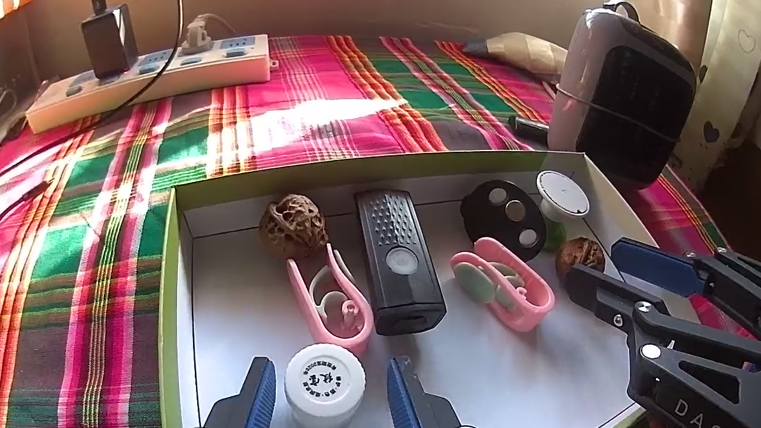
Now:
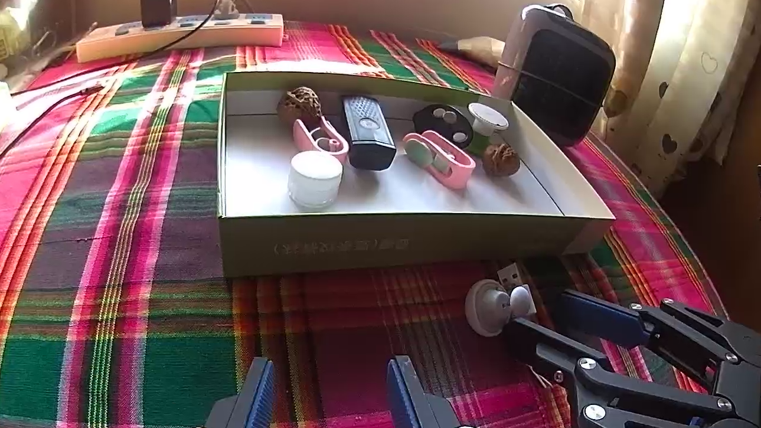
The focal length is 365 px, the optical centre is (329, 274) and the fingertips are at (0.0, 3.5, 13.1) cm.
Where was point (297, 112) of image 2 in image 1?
[289, 246]
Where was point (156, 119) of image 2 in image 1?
[104, 250]
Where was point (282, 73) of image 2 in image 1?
[261, 169]
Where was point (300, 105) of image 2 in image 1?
[291, 235]
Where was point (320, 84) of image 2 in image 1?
[321, 175]
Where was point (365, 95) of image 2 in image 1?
[390, 186]
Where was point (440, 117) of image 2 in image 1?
[500, 207]
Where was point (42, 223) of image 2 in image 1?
out of view
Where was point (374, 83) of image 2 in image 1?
[400, 158]
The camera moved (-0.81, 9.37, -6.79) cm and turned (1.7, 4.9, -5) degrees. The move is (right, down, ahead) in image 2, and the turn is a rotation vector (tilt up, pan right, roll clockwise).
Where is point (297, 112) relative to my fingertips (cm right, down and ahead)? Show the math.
In image 1: (289, 246)
Lens distortion: too large to triangulate
Depth by eye: about 21.4 cm
Right of the camera: about -2.0 cm
Down from the camera: about -10.2 cm
Offset = (right, down, depth) - fingertips = (-2.0, -10.2, 21.4) - (0.0, 3.5, 13.1) = (-2.0, -13.7, 8.3) cm
If I closed now, would that point be between the fingertips? no
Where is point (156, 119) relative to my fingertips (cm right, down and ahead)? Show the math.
In image 1: (104, 250)
Lens distortion: too large to triangulate
Depth by eye: about 22.7 cm
Right of the camera: about -12.6 cm
Down from the camera: about -11.3 cm
Offset = (right, down, depth) - fingertips = (-12.6, -11.3, 22.7) - (0.0, 3.5, 13.1) = (-12.6, -14.8, 9.6) cm
If I closed now, would that point be between the fingertips? no
